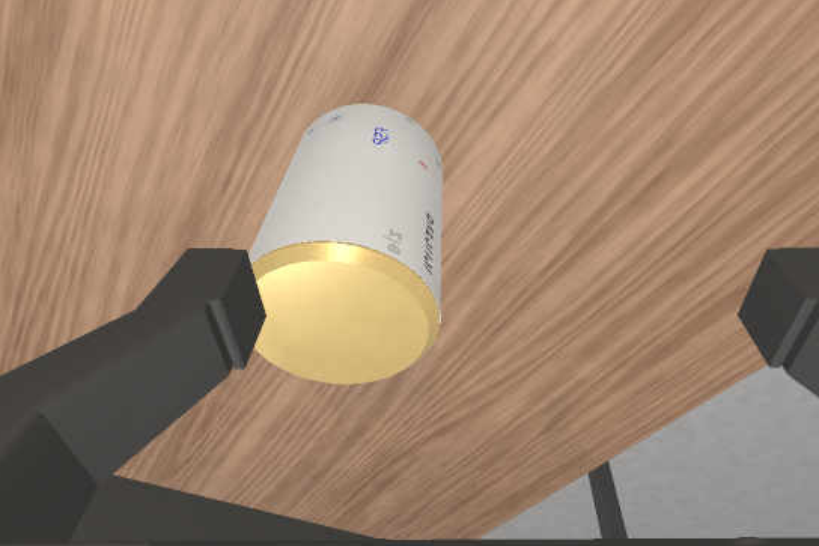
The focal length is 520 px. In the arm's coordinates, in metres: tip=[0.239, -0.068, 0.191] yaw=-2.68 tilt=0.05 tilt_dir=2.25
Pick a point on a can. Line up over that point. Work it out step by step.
Can: pixel (353, 248)
Going straight down, the gripper lands at: (473, 28)
Gap right in the picture ≈ -0.042 m
Gap up in the picture ≈ -0.035 m
Picture right, in the arm's axes = (cos(yaw), sin(yaw)) = (cos(-2.68), sin(-2.68)) = (-0.895, -0.445)
Picture up, in the arm's axes = (-sin(yaw), cos(yaw)) = (0.445, -0.895)
Move = gap right × picture right + gap up × picture up = -0.042 × (-0.895, -0.445) + (-0.035) × (0.445, -0.895) = (0.022, 0.050) m
Goal = tip + move = (0.239, -0.068) + (0.022, 0.050) = (0.261, -0.018) m
Distance to move = √(0.022² + 0.050²) = 0.055 m
Lined up before the move (within 0.02 m)? 0.055 ≥ 0.02, so no
